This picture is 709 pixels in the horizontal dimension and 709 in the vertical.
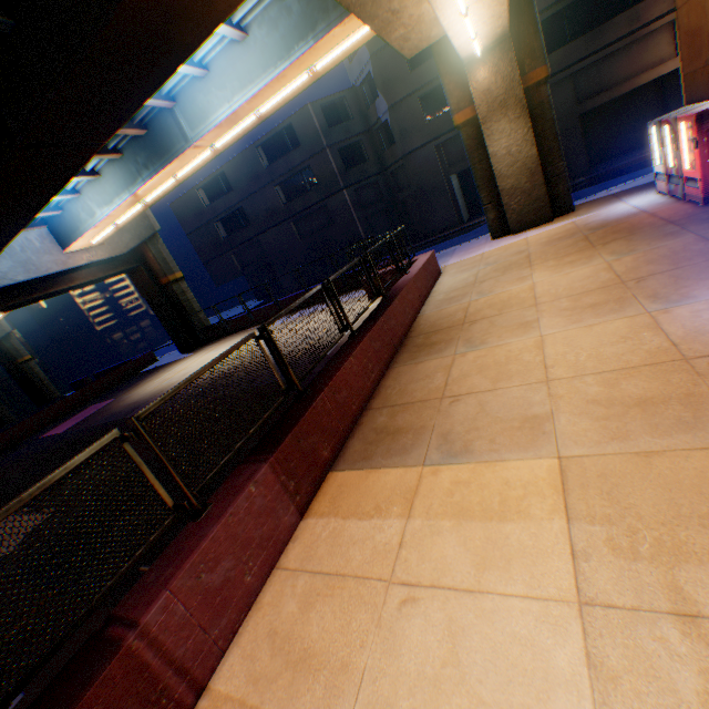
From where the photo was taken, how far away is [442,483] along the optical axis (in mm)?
4082

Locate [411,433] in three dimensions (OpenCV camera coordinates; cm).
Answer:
(84, 116, 520)

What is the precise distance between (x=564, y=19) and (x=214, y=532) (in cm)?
2762

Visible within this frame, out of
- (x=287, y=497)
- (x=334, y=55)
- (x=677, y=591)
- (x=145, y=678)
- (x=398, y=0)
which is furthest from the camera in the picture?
(x=334, y=55)

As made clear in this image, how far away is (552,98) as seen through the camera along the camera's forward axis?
2042cm

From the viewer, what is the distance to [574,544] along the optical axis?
2.90 metres

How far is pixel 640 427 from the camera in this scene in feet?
11.9

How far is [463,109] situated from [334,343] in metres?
11.5

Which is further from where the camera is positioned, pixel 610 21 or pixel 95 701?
pixel 610 21

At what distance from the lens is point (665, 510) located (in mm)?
2840

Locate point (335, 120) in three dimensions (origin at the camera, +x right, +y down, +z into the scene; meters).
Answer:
(-1.44, -17.41, 26.34)

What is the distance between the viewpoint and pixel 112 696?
8.43 ft

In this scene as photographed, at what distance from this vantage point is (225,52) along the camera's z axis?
10.7 metres

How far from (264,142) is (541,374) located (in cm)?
2942

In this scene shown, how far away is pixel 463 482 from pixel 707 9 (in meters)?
11.9

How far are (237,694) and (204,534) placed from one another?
1.29 meters

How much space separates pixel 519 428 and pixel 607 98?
2457cm

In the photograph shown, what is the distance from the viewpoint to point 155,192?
15328 mm

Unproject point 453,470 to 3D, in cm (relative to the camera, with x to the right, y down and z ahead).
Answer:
(117, 137, 420)

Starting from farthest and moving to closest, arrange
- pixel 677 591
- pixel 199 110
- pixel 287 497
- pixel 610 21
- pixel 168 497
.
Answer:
pixel 610 21
pixel 199 110
pixel 287 497
pixel 168 497
pixel 677 591

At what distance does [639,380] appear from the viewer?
166 inches

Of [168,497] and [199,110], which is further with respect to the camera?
[199,110]

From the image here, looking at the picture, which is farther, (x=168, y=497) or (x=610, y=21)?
(x=610, y=21)
